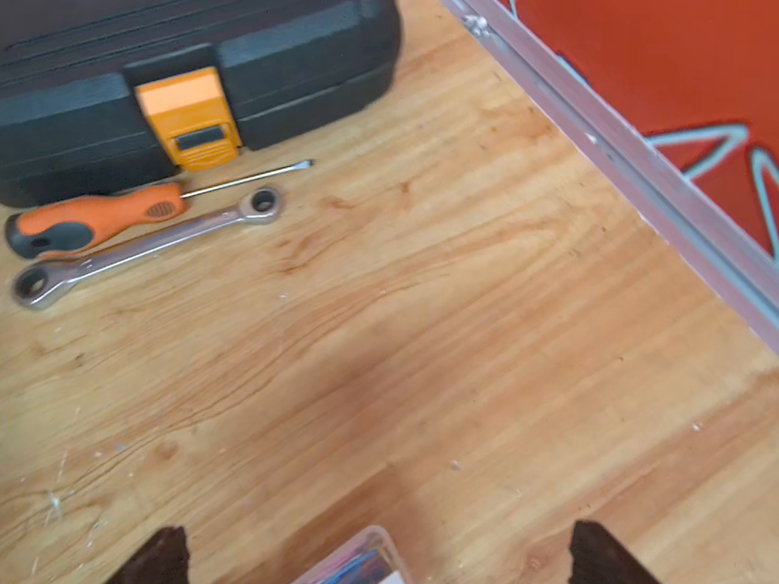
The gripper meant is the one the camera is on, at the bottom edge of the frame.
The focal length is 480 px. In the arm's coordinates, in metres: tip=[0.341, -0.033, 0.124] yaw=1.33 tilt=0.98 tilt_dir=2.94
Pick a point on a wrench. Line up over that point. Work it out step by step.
Wrench: pixel (42, 284)
Where the gripper would land: (397, 561)
Offset right in the image ≈ -0.177 m
Offset up in the image ≈ 0.111 m
Image right, in the arm's axes = (cos(yaw), sin(yaw)) = (cos(1.33), sin(1.33)) = (0.238, 0.971)
Image up, in the arm's axes = (-sin(yaw), cos(yaw)) = (-0.971, 0.238)
Move = offset right × image right + offset up × image up = -0.177 × (0.238, 0.971) + 0.111 × (-0.971, 0.238) = (-0.150, -0.145) m
New position = tip + move = (0.341, -0.033) + (-0.150, -0.145) = (0.191, -0.178) m
Distance to move = √((-0.150)² + (-0.145)²) = 0.209 m
Lined up before moving (within 0.02 m)? 0.209 ≥ 0.02, so no
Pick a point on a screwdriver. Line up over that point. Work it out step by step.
Screwdriver: pixel (60, 228)
Where the gripper would land: (397, 561)
Offset right in the image ≈ -0.164 m
Offset up in the image ≈ 0.132 m
Image right, in the arm's axes = (cos(yaw), sin(yaw)) = (cos(1.33), sin(1.33)) = (0.238, 0.971)
Image up, in the arm's axes = (-sin(yaw), cos(yaw)) = (-0.971, 0.238)
Move = offset right × image right + offset up × image up = -0.164 × (0.238, 0.971) + 0.132 × (-0.971, 0.238) = (-0.167, -0.128) m
New position = tip + move = (0.341, -0.033) + (-0.167, -0.128) = (0.174, -0.161) m
Distance to move = √((-0.167)² + (-0.128)²) = 0.210 m
Lined up before moving (within 0.02 m)? 0.210 ≥ 0.02, so no
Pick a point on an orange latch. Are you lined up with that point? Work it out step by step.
Orange latch: pixel (184, 106)
Where the gripper would land: (397, 561)
Offset right in the image ≈ -0.100 m
Offset up in the image ≈ 0.177 m
Image right, in the arm's axes = (cos(yaw), sin(yaw)) = (cos(1.33), sin(1.33)) = (0.238, 0.971)
Image up, in the arm's axes = (-sin(yaw), cos(yaw)) = (-0.971, 0.238)
Move = offset right × image right + offset up × image up = -0.100 × (0.238, 0.971) + 0.177 × (-0.971, 0.238) = (-0.196, -0.055) m
New position = tip + move = (0.341, -0.033) + (-0.196, -0.055) = (0.145, -0.088) m
Distance to move = √((-0.196)² + (-0.055)²) = 0.204 m
Lined up (within 0.02 m)? 0.204 ≥ 0.02, so no
